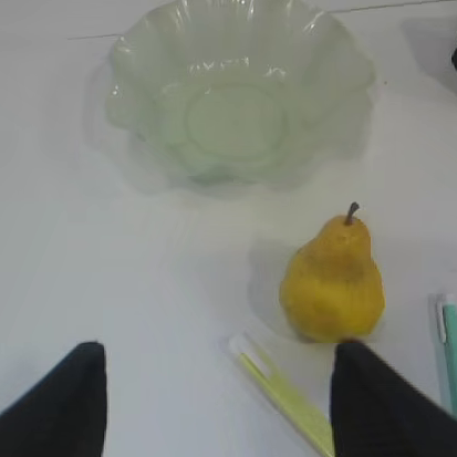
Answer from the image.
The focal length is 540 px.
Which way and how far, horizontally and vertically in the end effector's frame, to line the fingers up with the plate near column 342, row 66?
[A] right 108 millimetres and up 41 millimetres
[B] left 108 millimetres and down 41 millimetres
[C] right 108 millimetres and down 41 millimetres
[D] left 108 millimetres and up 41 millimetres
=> A
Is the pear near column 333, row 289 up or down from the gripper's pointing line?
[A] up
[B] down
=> B
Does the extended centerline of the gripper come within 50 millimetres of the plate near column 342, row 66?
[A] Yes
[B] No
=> B
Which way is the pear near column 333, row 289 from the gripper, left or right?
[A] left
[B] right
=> B
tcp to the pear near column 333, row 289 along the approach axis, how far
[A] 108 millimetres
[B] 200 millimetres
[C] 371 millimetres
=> B
